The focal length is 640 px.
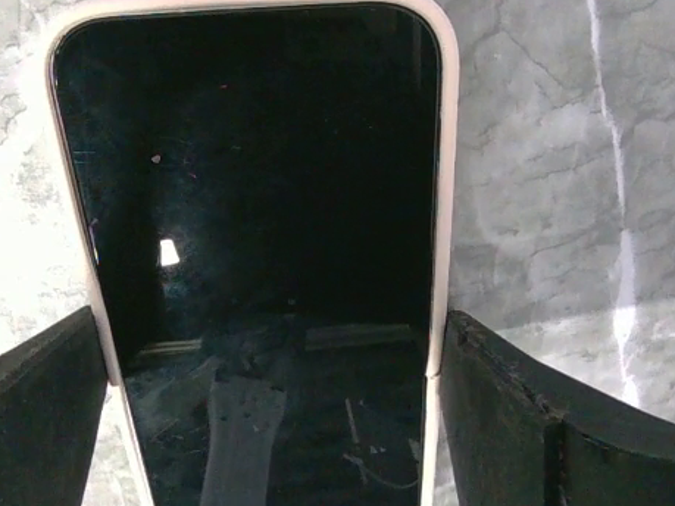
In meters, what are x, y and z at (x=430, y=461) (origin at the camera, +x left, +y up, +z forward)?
(-0.022, -0.050, 0.155)

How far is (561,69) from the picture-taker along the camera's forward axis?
124 millimetres

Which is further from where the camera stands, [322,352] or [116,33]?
[322,352]

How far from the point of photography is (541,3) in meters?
0.12

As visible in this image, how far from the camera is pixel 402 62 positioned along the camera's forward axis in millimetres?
111

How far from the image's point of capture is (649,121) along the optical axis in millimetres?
130

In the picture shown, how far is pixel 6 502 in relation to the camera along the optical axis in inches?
3.58

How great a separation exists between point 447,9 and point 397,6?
1.4 cm

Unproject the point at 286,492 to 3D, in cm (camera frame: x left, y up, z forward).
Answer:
(1.3, -5.9, 15.7)

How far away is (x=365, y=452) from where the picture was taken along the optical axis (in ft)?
0.50

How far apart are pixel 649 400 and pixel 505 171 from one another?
8.0 cm

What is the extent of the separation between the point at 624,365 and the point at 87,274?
129 millimetres

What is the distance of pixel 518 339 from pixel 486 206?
0.124ft

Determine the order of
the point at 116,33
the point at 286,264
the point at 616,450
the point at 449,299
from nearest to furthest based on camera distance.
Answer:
1. the point at 616,450
2. the point at 116,33
3. the point at 286,264
4. the point at 449,299

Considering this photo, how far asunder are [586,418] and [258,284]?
69 millimetres

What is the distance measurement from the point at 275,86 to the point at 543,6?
0.05m

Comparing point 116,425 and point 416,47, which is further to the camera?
point 116,425

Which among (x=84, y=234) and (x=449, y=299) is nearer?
(x=84, y=234)

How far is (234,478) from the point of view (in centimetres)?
15.5

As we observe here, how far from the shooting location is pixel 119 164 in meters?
0.12

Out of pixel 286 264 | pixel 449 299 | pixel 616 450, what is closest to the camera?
pixel 616 450

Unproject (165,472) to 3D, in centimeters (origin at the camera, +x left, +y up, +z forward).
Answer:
(4.2, -5.3, 15.3)

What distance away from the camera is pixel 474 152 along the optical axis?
132 mm
